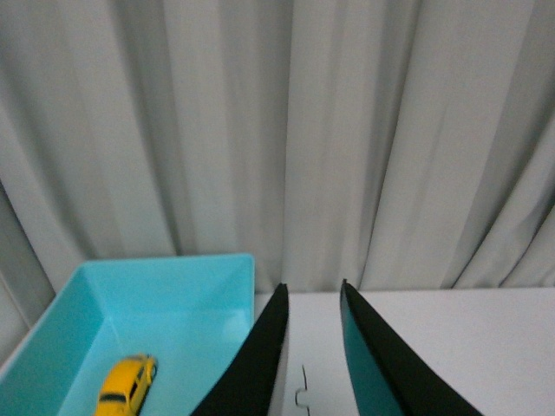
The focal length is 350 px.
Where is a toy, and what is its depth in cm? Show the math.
Position in the image: (123, 387)
Endpoints: (106, 379), (146, 395)
Span in the image = sqrt((146 - 106)**2 + (395 - 379)**2) = 43 px
Actual span ~ 4.9 cm
Distance = focal length * actual span / span in the image = 350 * 4.9 / 43 = 39.9 cm
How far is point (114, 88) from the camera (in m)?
0.363
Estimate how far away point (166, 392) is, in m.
0.416
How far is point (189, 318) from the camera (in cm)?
51.2
